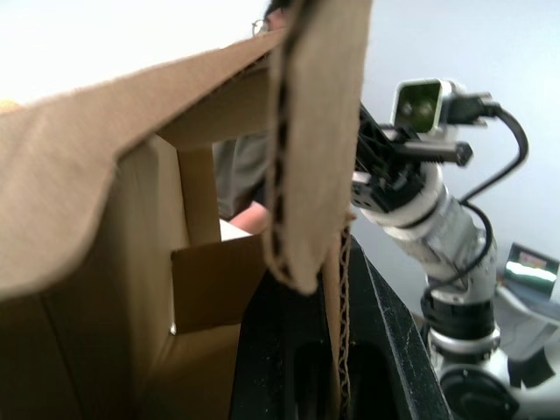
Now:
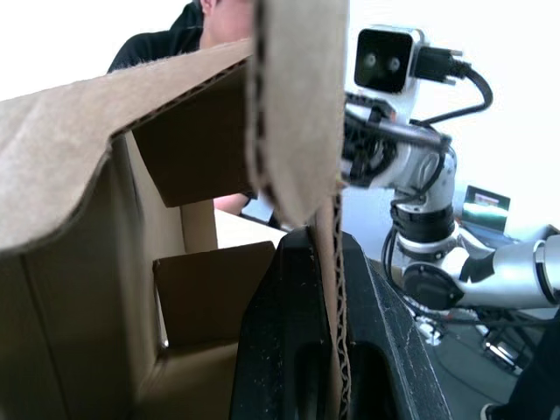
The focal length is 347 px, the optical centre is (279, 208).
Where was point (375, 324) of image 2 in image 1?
on the gripper
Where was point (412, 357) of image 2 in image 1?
on the gripper
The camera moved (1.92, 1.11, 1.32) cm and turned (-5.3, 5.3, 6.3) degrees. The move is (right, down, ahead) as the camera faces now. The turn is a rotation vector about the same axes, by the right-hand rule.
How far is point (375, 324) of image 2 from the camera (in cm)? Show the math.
In image 1: it moves with the camera, so can't triangulate
Depth ≈ 6.1 cm
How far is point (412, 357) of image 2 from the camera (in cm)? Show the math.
In image 1: it moves with the camera, so can't triangulate
Depth ≈ 6.0 cm
